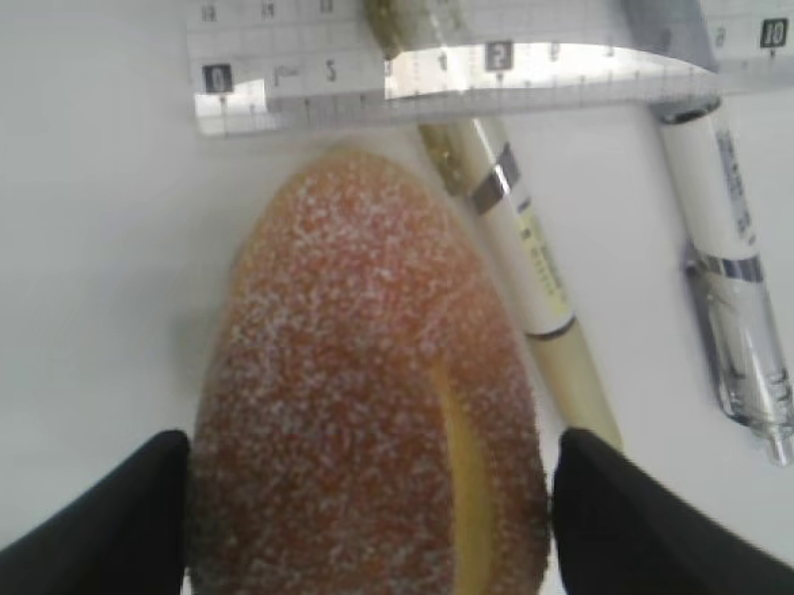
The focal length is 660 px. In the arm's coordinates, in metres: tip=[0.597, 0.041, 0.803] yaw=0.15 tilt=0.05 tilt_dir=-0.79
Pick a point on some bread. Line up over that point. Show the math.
Bread: at (367, 408)
Spot straight below the gripper: (374, 479)
Gap right in the image: about -0.002 m
Gap up in the image: about 0.028 m
Image right, in the arm's axes = (cos(yaw), sin(yaw)) = (cos(0.15), sin(0.15)) = (0.989, 0.149)
Image up, in the arm's axes = (-sin(yaw), cos(yaw)) = (-0.149, 0.989)
Move = gap right * image right + gap up * image up = -0.002 * (0.989, 0.149) + 0.028 * (-0.149, 0.989) = (-0.006, 0.027) m
Target = tip + move = (0.597, 0.041) + (-0.006, 0.027) = (0.591, 0.068) m
Length of the move = sqrt((-0.006)^2 + 0.027^2) = 0.028 m
Lined up before the move (within 0.02 m)? 0.028 >= 0.02, so no
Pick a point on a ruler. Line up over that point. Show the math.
Ruler: at (469, 75)
Spot straight below the gripper: (374, 479)
Gap right in the image: about 0.017 m
Gap up in the image: about 0.067 m
Image right, in the arm's axes = (cos(yaw), sin(yaw)) = (cos(0.15), sin(0.15)) = (0.989, 0.149)
Image up, in the arm's axes = (-sin(yaw), cos(yaw)) = (-0.149, 0.989)
Move = gap right * image right + gap up * image up = 0.017 * (0.989, 0.149) + 0.067 * (-0.149, 0.989) = (0.007, 0.069) m
Target = tip + move = (0.597, 0.041) + (0.007, 0.069) = (0.604, 0.110) m
Length of the move = sqrt(0.007^2 + 0.069^2) = 0.069 m
Lined up before the move (within 0.02 m)? 0.069 >= 0.02, so no
